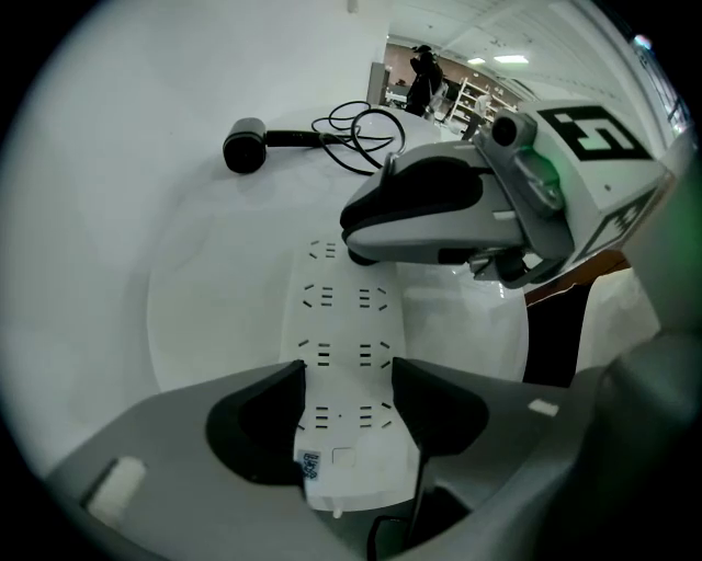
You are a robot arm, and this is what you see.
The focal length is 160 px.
Q1. How far is the spot at pixel <293, 174> from me, looking through this camera?
A1. About 0.22 meters

Q2. Need depth of the spot at pixel <391, 341> from the camera.
A2. About 0.10 meters

Q3. What distance separates the spot at pixel <282, 186> from the camera?
A3. About 0.21 meters

Q4. am i right that the spot at pixel <317, 334> is further from camera than the spot at pixel <281, 164>
Answer yes or no.
A4. No

Q5. Distance from the spot at pixel <282, 186> to the spot at pixel <281, 164>?
A5. About 0.07 meters

